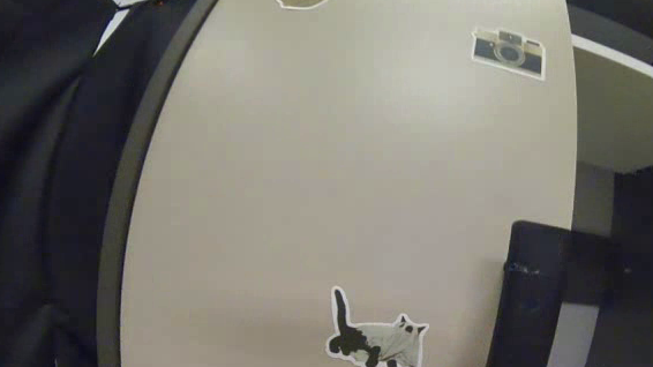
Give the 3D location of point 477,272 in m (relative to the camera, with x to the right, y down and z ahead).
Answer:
(0.077, 0.051, 0.173)

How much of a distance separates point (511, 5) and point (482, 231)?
0.620 ft

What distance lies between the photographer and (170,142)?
211 mm

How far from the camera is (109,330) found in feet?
0.618

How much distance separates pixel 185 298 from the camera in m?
0.187

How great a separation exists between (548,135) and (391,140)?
0.093m

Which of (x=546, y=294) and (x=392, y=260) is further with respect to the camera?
(x=392, y=260)

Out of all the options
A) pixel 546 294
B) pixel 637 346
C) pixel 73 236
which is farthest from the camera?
pixel 73 236

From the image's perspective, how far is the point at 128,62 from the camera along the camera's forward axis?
64.7 cm

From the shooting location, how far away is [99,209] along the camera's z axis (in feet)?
1.932

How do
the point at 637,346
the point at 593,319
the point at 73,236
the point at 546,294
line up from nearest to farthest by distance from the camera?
the point at 546,294 → the point at 637,346 → the point at 593,319 → the point at 73,236

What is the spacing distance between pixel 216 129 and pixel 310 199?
75 millimetres

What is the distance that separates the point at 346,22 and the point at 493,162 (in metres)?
0.136

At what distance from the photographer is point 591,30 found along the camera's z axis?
0.349 metres

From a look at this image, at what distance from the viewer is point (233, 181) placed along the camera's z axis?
0.200 meters

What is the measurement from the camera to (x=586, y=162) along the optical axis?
0.418m

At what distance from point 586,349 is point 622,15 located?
0.543 metres

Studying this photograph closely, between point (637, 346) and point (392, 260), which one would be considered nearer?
point (392, 260)

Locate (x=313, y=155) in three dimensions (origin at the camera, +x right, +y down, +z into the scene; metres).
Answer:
(-0.007, -0.017, 0.198)

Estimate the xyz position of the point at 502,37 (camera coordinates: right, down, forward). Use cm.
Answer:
(10.8, -11.5, 20.7)

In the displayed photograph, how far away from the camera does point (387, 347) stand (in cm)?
16.9

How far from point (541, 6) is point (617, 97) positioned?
12.3 cm

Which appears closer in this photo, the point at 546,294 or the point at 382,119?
the point at 546,294
